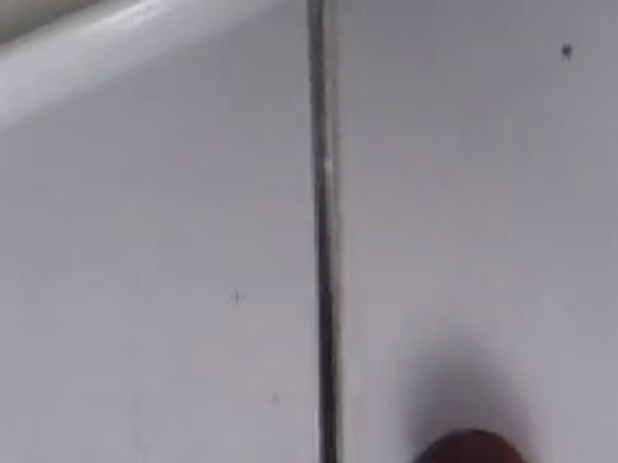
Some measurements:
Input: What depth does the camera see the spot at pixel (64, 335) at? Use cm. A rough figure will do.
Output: 27
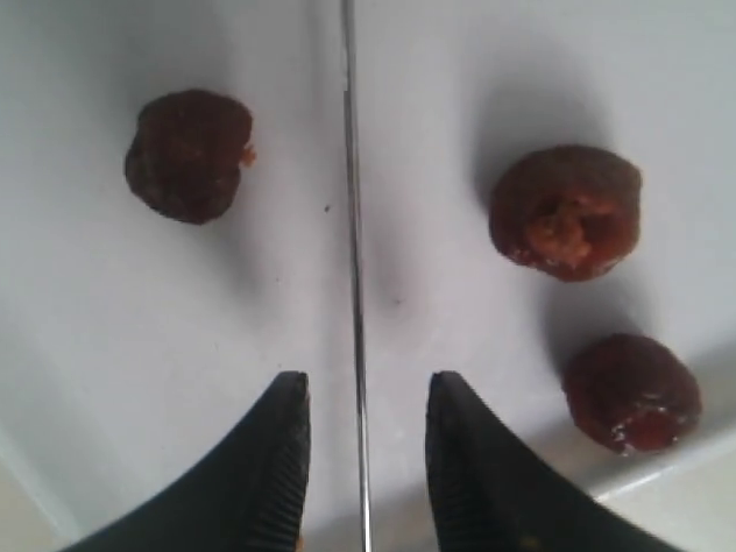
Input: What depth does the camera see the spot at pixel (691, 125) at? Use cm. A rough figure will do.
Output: 12
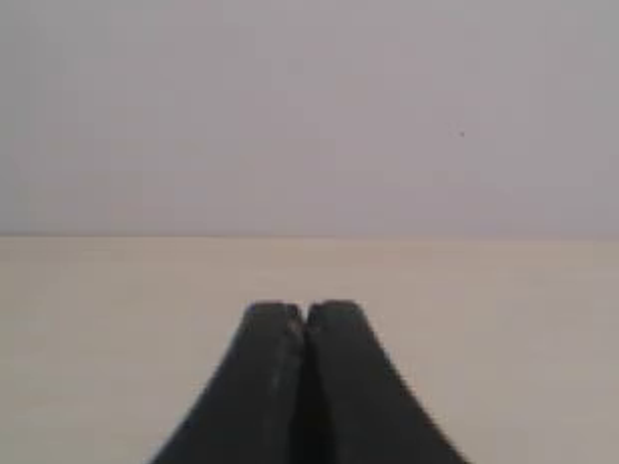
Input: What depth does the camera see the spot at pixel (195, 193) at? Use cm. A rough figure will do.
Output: 71
